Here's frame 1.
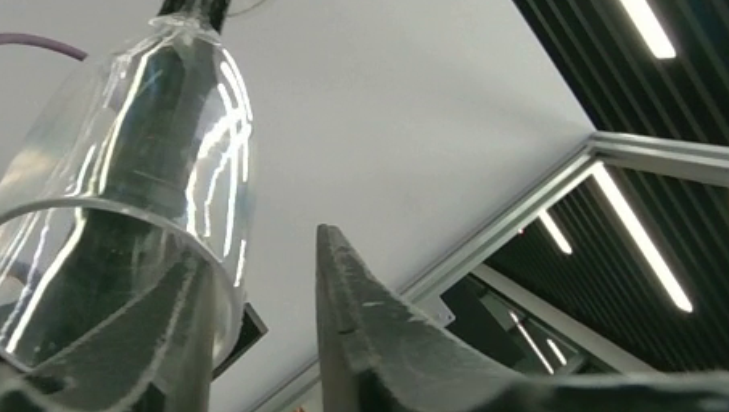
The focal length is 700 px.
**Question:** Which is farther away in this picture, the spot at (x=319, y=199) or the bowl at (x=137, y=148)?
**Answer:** the spot at (x=319, y=199)

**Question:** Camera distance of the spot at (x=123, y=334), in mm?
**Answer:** 86mm

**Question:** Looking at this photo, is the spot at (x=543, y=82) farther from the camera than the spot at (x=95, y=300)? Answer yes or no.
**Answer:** yes

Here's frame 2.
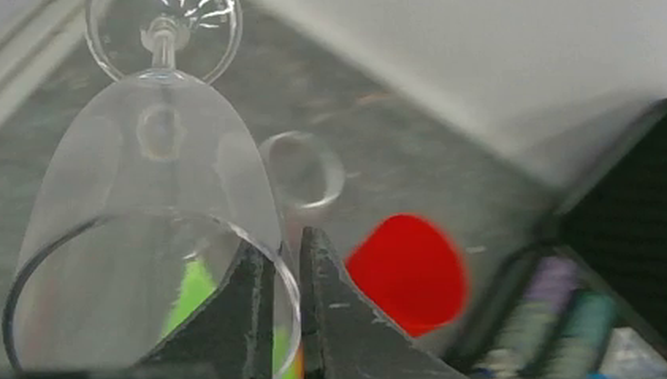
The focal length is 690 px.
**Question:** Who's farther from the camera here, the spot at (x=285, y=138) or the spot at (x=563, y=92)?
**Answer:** the spot at (x=563, y=92)

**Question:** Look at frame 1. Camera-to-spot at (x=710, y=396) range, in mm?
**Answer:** 36mm

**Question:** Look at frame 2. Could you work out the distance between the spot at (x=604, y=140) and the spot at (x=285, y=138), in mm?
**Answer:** 491mm

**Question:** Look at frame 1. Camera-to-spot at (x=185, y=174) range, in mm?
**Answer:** 147mm

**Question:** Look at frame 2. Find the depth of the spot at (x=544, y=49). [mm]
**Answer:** 753mm

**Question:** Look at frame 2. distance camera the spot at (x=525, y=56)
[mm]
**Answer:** 767mm

